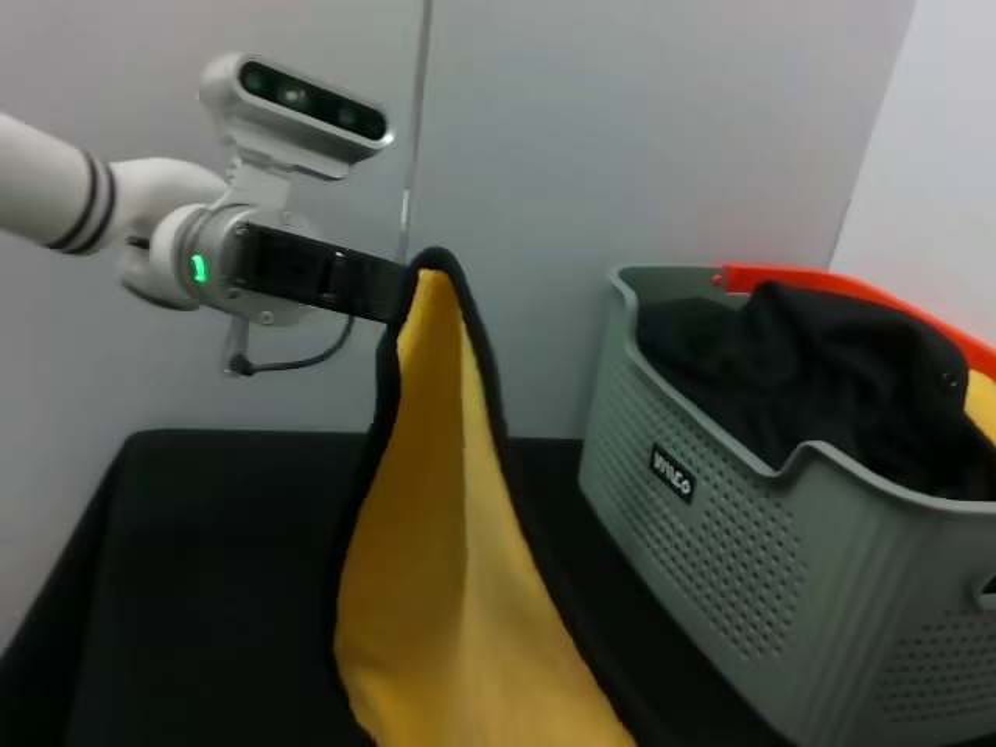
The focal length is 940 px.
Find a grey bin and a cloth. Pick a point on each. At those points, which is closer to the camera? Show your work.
Grey bin: pixel (825, 582), depth ≈ 52.9 cm
Cloth: pixel (797, 366), depth ≈ 63.9 cm
Compare the depths: 52.9 < 63.9
Closer to the camera: grey bin
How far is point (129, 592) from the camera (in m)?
0.587
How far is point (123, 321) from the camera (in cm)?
73.8
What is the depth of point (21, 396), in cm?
73.4
